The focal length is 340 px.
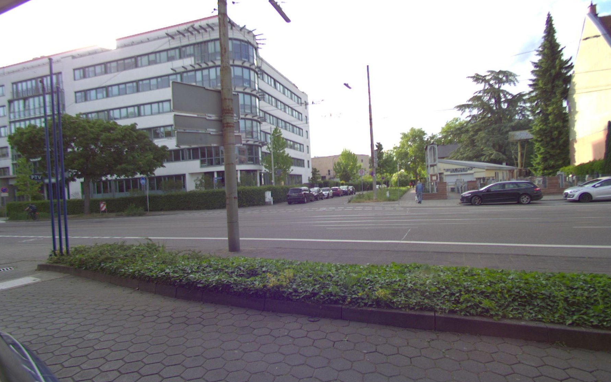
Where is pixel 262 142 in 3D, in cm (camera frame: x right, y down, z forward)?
(-663, -736, 5257)

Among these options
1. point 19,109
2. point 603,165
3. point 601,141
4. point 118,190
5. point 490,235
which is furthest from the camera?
point 19,109

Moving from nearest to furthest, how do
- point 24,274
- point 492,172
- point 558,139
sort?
point 24,274 < point 558,139 < point 492,172

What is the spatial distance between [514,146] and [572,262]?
2746 inches

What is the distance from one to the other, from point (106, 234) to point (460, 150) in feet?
242

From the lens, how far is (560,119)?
38.1 m

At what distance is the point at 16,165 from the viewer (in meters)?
51.0

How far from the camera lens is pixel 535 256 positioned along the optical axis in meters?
7.13

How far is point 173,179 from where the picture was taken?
1696 inches

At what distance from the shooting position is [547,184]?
27.4 metres

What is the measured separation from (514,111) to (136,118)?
75.3 m

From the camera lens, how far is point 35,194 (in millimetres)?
45796

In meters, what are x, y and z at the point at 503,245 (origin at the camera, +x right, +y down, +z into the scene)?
(5.16, 1.38, 8.96)

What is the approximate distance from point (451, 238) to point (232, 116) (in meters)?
7.23

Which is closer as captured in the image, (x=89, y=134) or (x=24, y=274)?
(x=24, y=274)

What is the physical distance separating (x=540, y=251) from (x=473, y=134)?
73801mm

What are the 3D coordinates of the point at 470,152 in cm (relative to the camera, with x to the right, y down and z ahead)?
(3407, -766, 7109)

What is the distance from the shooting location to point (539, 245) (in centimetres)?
875

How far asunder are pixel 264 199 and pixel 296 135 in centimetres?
3463

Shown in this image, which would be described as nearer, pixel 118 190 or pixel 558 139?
pixel 558 139

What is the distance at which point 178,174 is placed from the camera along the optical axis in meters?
42.9

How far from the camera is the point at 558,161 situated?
127 feet

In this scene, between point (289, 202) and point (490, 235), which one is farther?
point (289, 202)
